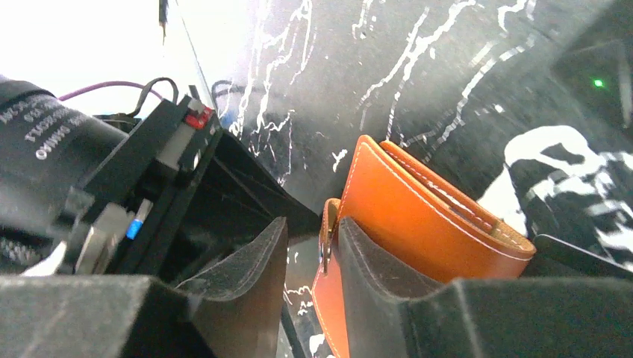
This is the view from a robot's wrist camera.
extra depth of the surface at 265,20 over the card holder @ 440,219 (mm)	126
the surface at 52,74 depth (from camera) (mm)	553
less depth (the surface at 307,276 vs the surface at 111,138)	surface at 111,138
the surface at 181,39-the surface at 576,52 closer to camera	surface at 576,52
